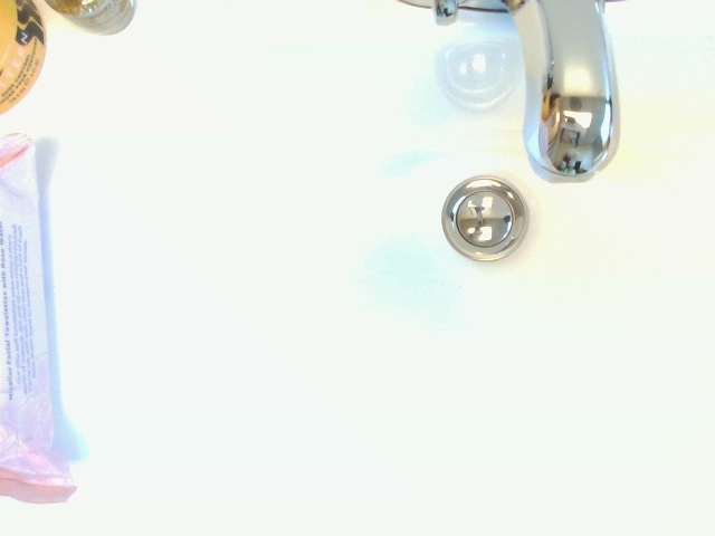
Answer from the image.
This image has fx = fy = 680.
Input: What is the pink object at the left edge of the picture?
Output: A package of facial towelettes
Input: How far does the surface at [545, 226] lie from the point of view of this shot? No need to be exact. Say it as you would aloud.
Output: Forty-six centimetres
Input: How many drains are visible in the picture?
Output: There is one drain visible.
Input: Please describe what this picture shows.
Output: The picture shows a bright white sink viewed from above, with a shiny metal faucet and drain, a pink package of facial towelettes at the left edge, and parts of other items in the upper left corner.
